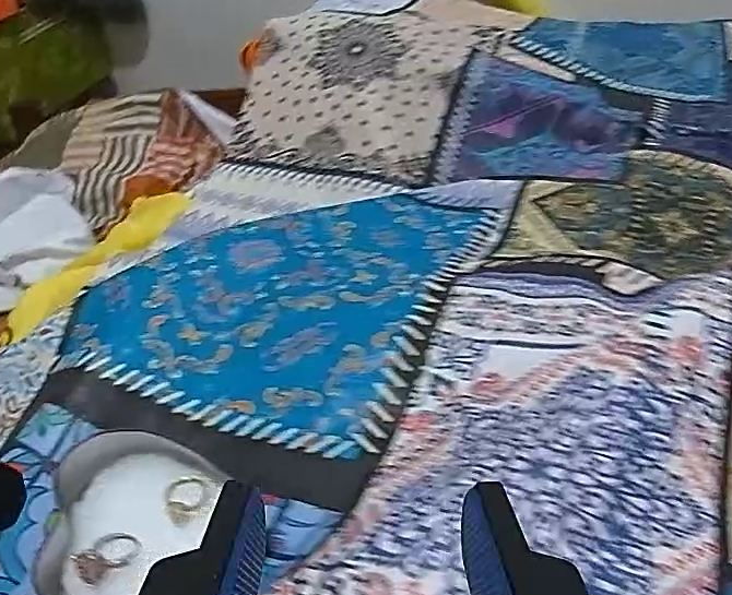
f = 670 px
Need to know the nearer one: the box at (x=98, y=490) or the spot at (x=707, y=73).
the box at (x=98, y=490)
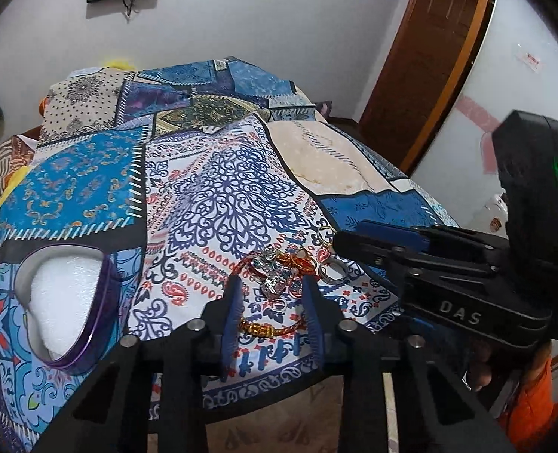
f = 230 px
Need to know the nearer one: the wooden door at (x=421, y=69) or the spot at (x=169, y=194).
the spot at (x=169, y=194)
